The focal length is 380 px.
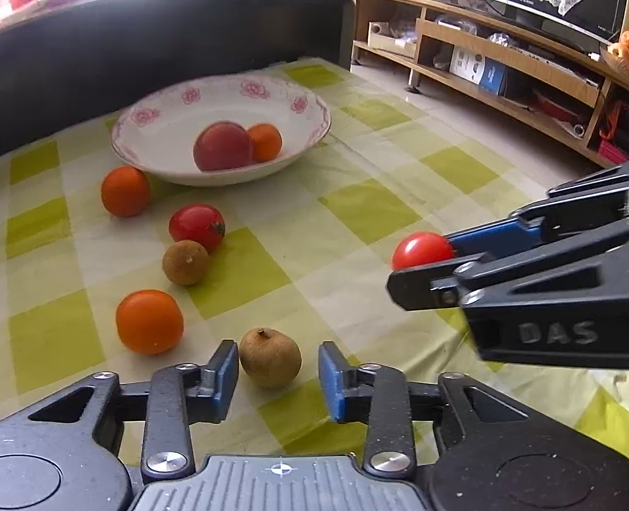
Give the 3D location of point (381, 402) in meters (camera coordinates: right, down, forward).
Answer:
(0.017, 0.035, 0.086)

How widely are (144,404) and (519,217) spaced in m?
0.160

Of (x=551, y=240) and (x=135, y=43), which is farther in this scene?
(x=135, y=43)

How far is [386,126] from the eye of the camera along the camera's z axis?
360 millimetres

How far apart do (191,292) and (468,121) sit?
4.228 ft

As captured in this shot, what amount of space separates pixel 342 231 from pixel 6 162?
13.80 inches

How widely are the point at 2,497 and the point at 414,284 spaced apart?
0.148 m

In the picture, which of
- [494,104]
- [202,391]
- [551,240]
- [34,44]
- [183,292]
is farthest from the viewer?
[494,104]

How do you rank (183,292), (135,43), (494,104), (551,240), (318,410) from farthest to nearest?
(494,104)
(135,43)
(183,292)
(318,410)
(551,240)

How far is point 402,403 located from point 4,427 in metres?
0.093

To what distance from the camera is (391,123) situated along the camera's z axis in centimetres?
36.7

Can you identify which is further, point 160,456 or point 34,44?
point 34,44

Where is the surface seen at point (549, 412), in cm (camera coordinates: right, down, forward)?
(12.9, 8.3, 16.3)

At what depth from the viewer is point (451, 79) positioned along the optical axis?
119.8cm

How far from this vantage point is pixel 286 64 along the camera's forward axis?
45.5 cm

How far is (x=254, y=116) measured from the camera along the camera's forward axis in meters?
0.344

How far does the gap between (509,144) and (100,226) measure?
4.110 ft

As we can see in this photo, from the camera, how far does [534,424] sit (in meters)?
0.067

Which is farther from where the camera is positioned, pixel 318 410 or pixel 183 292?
pixel 183 292

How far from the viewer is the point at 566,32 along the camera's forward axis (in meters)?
0.972

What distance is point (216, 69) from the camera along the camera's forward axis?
16.32 inches

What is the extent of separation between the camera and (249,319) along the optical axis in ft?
0.648

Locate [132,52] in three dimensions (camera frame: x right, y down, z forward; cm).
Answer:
(-19.2, -22.2, 33.3)
